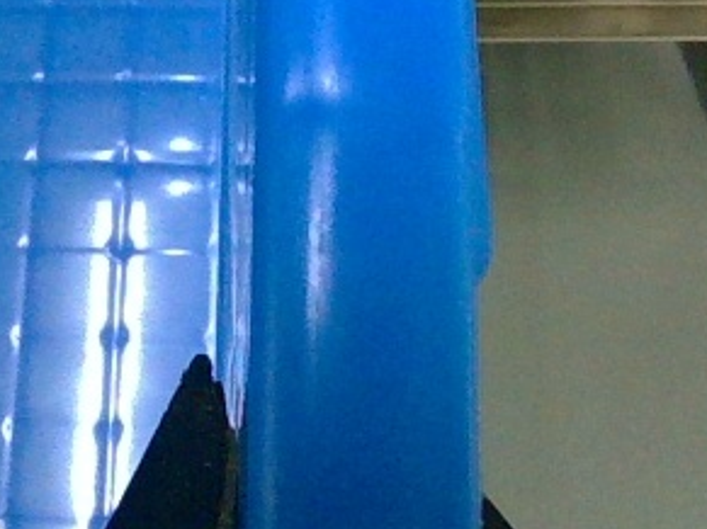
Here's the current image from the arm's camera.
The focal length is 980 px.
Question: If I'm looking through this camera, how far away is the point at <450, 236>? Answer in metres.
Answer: 0.073 metres

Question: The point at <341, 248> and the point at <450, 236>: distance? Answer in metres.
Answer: 0.008 metres

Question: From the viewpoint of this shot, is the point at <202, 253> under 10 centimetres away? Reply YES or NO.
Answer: NO

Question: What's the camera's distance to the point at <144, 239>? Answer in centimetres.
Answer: 23.5 centimetres

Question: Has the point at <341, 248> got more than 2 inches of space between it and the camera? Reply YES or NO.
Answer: YES

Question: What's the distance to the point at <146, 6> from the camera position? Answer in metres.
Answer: 0.246 metres

